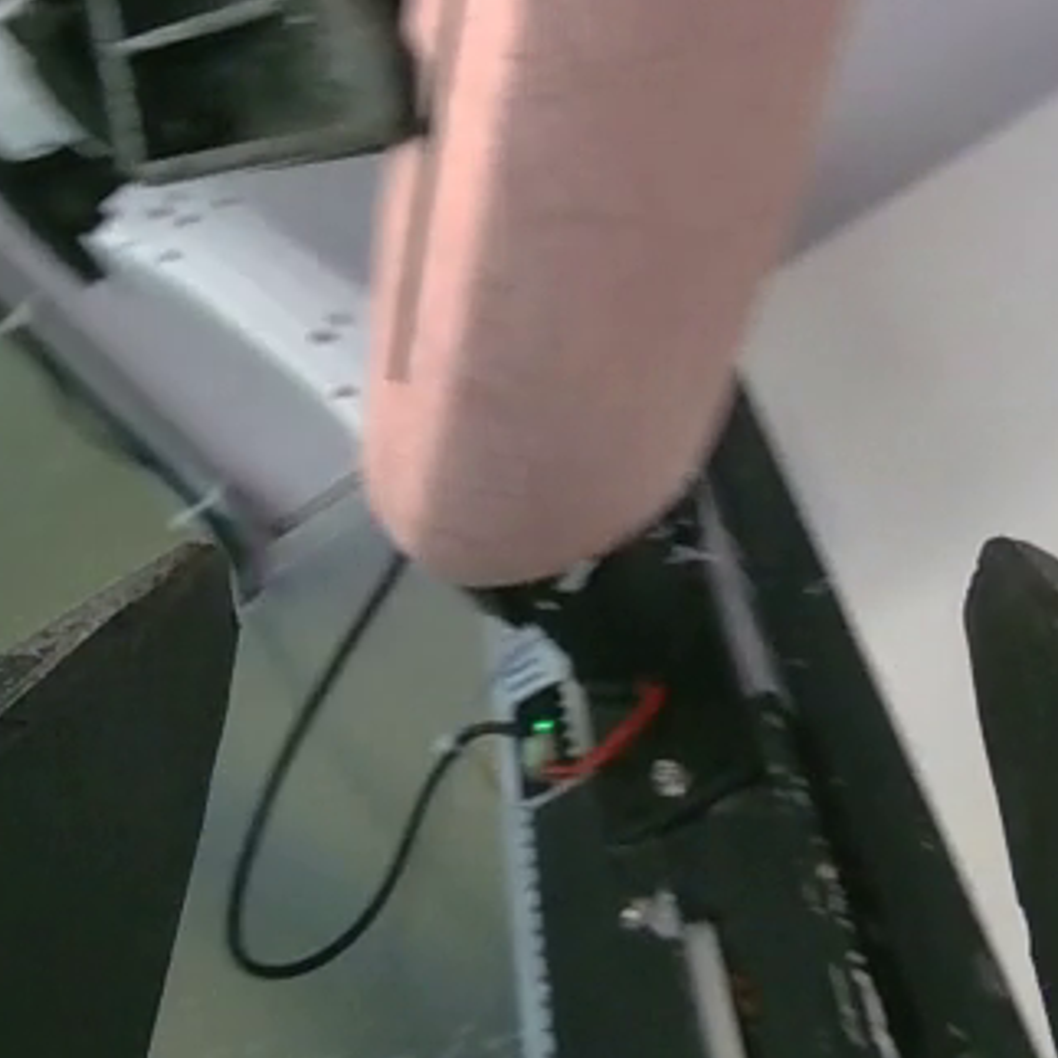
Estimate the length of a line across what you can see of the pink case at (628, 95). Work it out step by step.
Physical size ≈ 5.7 cm
Endpoints: (419, 60), (816, 127)
Apparent size = √((816 − 419)² + (127 − 60)²) = 403 px
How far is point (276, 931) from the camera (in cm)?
62.8
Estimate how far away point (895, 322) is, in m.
0.701
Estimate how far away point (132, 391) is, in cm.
84.4
